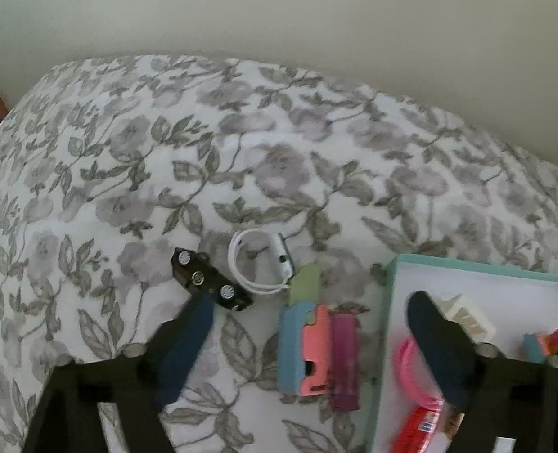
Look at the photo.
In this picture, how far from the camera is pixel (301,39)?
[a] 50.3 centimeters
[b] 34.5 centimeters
b
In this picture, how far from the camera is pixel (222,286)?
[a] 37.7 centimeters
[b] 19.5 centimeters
b
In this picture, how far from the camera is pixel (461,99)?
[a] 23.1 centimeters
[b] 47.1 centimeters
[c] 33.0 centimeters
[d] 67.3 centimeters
c
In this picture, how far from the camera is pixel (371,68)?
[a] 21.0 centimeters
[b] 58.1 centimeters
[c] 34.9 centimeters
c
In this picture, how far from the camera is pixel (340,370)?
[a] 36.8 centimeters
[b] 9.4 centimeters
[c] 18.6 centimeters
c
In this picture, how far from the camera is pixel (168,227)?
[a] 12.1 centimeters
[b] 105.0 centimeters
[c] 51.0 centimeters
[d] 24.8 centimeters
d
